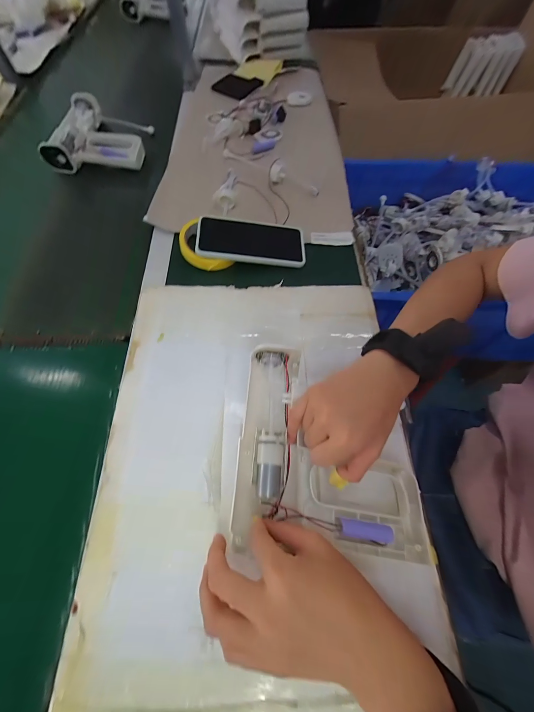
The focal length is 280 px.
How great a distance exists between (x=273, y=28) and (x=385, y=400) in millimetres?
1008

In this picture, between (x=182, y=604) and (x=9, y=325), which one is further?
(x=9, y=325)

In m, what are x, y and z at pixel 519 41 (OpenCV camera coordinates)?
(0.747, -0.933, 0.816)

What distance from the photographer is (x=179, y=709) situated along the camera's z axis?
218 millimetres

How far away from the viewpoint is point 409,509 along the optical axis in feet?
0.886

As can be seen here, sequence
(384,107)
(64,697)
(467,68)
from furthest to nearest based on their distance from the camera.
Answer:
(467,68)
(384,107)
(64,697)

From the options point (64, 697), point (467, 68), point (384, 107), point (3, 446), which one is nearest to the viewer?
point (64, 697)

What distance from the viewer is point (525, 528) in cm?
28.8

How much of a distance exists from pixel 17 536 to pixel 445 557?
2.294ft

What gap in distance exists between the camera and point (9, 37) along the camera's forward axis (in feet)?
3.166

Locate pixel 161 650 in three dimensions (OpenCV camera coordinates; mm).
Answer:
(-89, 248, 232)

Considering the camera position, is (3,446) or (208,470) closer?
(208,470)

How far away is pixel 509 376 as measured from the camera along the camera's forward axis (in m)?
0.410

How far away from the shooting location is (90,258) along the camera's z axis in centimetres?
63.4

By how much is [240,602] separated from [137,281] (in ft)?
2.186

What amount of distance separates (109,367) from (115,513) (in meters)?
0.508

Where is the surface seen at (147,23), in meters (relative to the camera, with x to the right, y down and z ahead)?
(-0.453, -1.264, 1.045)

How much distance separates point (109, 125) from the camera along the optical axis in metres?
0.644

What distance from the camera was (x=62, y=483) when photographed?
582 millimetres

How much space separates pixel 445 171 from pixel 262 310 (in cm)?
61.4

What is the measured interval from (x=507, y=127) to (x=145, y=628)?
4.290 feet

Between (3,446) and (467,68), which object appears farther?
(467,68)

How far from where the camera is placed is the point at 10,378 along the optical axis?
0.618 meters
